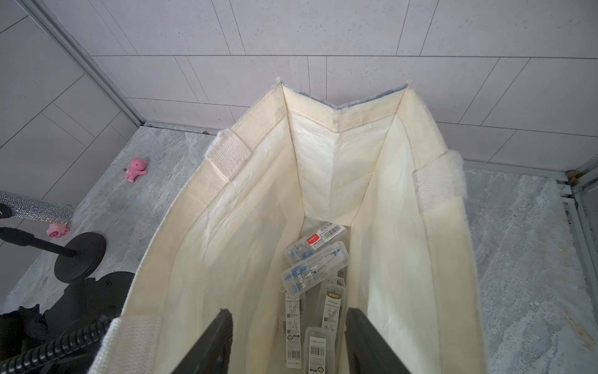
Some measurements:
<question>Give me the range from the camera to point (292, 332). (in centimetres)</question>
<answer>Roughly 34.2 cm from the viewpoint.</answer>
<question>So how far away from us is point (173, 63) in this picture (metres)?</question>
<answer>The camera is 0.503 m from point (173, 63).</answer>
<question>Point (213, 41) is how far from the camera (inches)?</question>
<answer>I'd say 16.9 in.</answer>
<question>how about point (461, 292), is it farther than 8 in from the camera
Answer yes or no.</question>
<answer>no</answer>
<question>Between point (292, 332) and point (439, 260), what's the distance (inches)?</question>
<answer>My estimate is 10.8 in.</answer>
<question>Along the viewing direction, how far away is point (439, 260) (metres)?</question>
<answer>Point (439, 260) sits about 0.146 m away.</answer>
